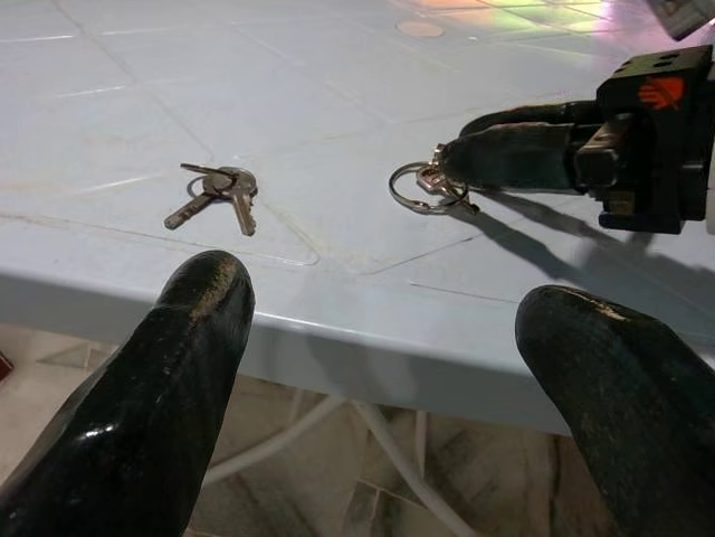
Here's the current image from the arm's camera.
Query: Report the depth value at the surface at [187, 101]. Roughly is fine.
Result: Its depth is about 29 cm.
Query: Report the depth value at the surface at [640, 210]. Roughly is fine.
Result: Its depth is about 16 cm.
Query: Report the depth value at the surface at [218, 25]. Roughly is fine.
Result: Its depth is about 40 cm.
